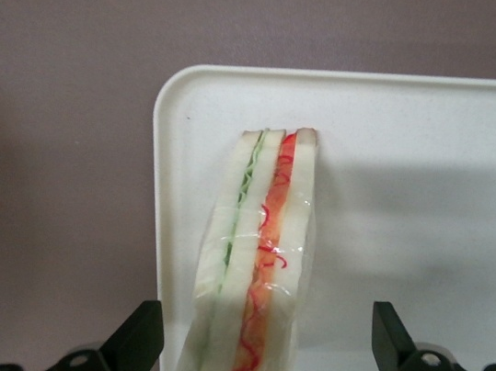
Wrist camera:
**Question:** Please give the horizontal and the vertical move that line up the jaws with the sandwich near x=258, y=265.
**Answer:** left: 0.5 centimeters, then up: 2.2 centimeters

